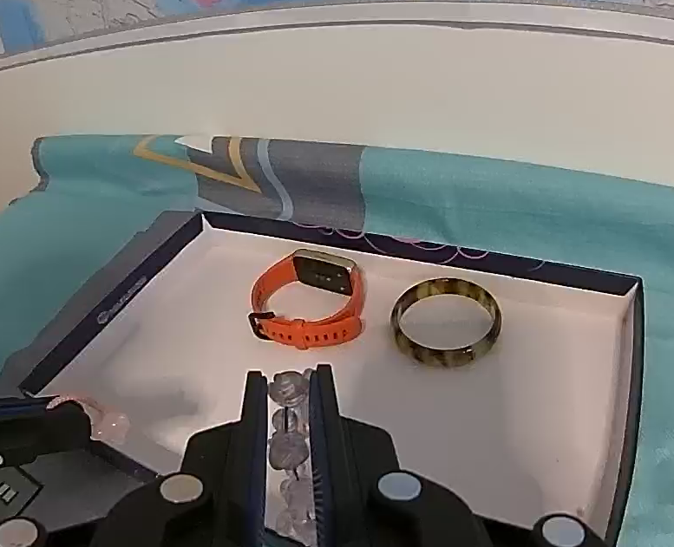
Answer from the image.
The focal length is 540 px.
the depth at the surface at column 293, row 330?
It's about 28.6 cm away.
Would you say the surface at column 220, row 235 is behind the surface at column 457, row 354, depth-wise, from the camera's view? Answer yes or no.
yes
please estimate depth for the surface at column 402, row 250
The depth is 31.6 cm.
Which one is deeper in the image, the surface at column 93, row 325 or the surface at column 258, row 249?
The surface at column 258, row 249.
Distance between the surface at column 293, row 330 and the surface at column 258, row 249 please
That's roughly 9.8 cm.
Looking at this photo, what's the depth of the surface at column 243, row 289?
I'd estimate 34.3 cm.
dist the surface at column 243, row 289 to the surface at column 93, row 325?
Approximately 10.0 cm.
